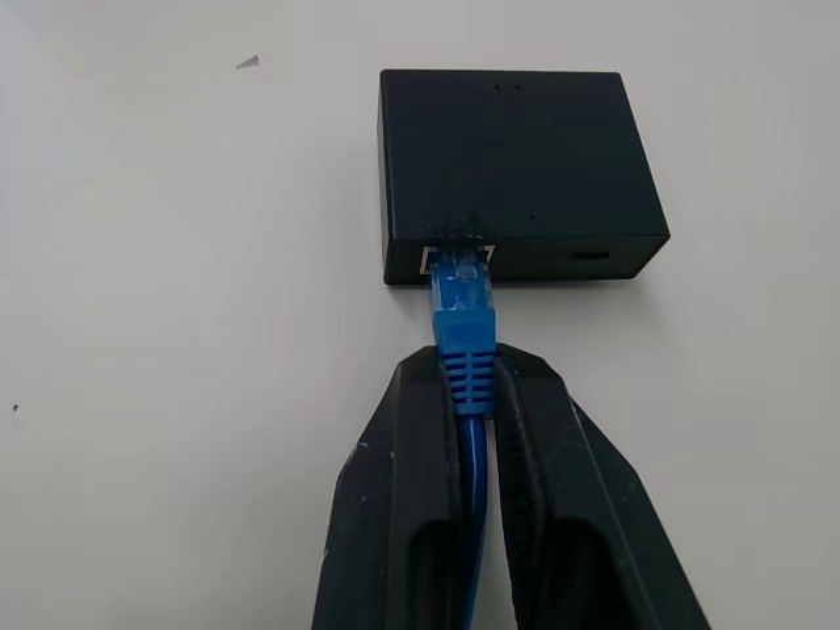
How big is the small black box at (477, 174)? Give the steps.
Real span ≈ 5.5 cm
Opposite edges: (381, 177), (648, 170)
Span in the image = √((648 − 381)² + (177 − 170)²) = 267 px
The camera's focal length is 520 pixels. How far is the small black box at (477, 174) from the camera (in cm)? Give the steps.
Distance = focal length × real span ÷ span in the image = 520 × 5.5 ÷ 267 = 10.7 cm
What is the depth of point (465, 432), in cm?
9.0
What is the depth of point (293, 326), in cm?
10.8
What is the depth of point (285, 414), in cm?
10.1
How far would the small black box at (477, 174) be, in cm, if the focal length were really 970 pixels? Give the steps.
Distance = focal length × real span ÷ span in the image = 970 × 5.5 ÷ 267 = 20.0 cm
